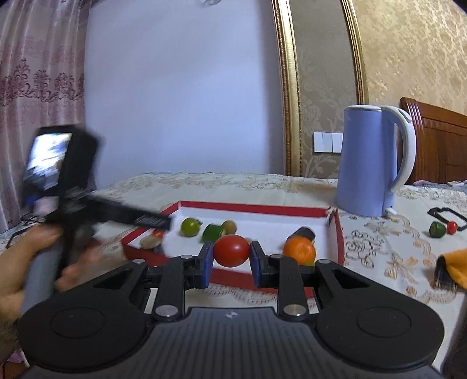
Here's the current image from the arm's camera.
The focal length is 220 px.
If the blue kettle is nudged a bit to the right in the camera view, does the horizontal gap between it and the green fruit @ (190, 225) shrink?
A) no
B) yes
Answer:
A
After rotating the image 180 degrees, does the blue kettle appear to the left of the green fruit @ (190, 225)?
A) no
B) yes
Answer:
B
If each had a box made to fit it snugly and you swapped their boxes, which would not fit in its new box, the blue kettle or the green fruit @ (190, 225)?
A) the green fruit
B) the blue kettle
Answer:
B
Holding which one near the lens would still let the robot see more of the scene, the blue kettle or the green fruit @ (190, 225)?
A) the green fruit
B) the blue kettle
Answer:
A
